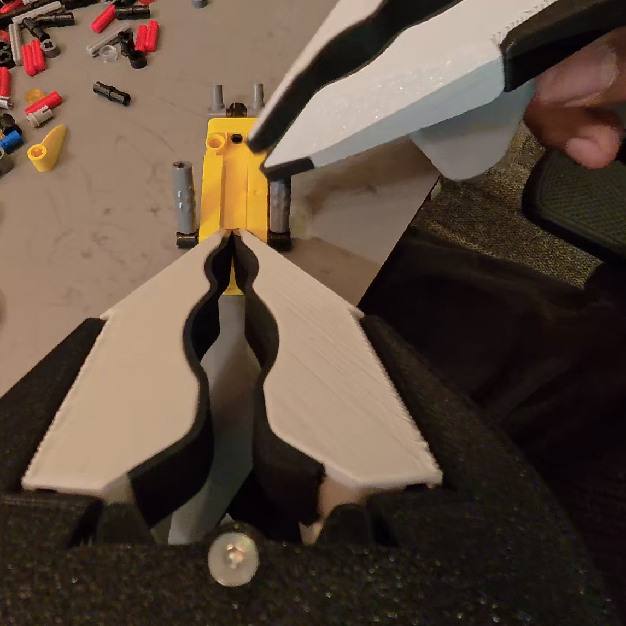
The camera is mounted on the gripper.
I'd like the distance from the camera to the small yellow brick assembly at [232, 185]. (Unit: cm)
about 16.0 cm
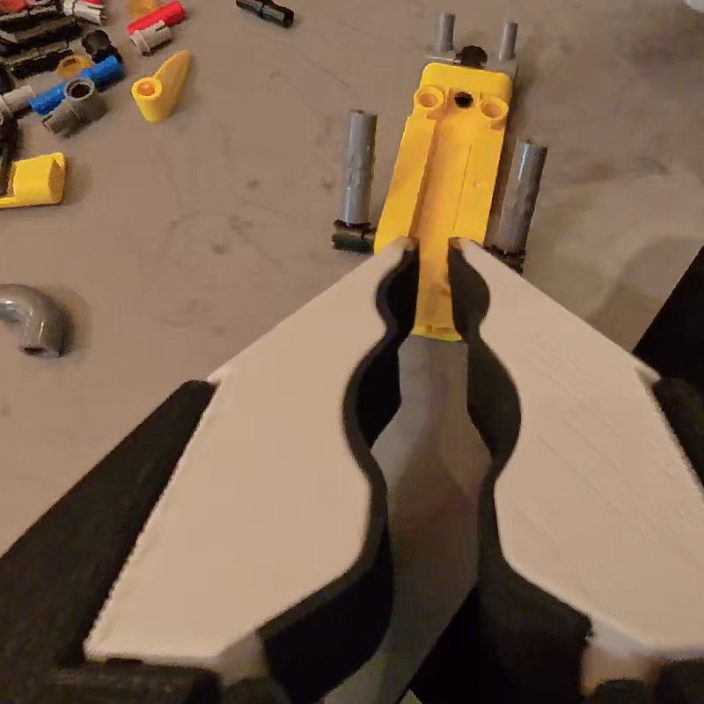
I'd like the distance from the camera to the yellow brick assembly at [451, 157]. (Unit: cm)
about 17.0 cm
